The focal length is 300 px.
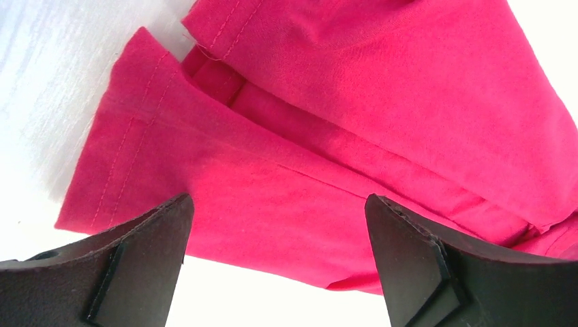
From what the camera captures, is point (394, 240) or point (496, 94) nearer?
point (394, 240)

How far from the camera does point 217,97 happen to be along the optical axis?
0.137 metres

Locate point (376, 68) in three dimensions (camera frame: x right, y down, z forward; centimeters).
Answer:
(4.5, -5.0, 15.2)

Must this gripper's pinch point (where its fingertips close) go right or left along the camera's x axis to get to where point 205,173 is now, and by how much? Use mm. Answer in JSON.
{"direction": "left", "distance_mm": 40}

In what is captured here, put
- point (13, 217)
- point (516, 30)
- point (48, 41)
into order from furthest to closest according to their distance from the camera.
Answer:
point (516, 30)
point (13, 217)
point (48, 41)

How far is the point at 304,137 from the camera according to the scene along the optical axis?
164 millimetres

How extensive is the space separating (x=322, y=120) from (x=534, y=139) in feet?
0.617

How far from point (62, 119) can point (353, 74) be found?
0.134 metres

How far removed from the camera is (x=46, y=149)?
12.7 centimetres

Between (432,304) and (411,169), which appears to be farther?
(411,169)

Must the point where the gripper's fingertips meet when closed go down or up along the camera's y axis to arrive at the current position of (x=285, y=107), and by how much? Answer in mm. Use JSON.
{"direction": "up", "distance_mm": 47}

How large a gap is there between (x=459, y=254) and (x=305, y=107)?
3.92 inches

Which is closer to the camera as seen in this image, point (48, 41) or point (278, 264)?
point (48, 41)

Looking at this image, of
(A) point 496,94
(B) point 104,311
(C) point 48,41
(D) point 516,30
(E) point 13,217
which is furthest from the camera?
(A) point 496,94

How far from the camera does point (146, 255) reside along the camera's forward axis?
96 mm

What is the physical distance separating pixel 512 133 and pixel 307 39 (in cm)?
18.8

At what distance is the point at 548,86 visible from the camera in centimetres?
20.7

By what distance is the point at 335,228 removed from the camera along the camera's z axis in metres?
0.202

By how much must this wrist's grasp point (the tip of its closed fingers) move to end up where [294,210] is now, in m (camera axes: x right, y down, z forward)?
(0.006, 0.010, 0.033)

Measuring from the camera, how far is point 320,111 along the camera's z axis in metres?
0.155

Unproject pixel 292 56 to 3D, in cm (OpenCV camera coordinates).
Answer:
(0.2, -4.8, 13.0)

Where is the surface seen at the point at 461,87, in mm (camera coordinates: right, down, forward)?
(107, -47, 180)

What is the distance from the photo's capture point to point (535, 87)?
0.201m

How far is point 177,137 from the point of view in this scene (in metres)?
0.135

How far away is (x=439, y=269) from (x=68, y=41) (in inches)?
5.87

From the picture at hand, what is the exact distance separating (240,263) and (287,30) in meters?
0.143

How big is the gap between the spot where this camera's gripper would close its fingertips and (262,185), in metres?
0.021
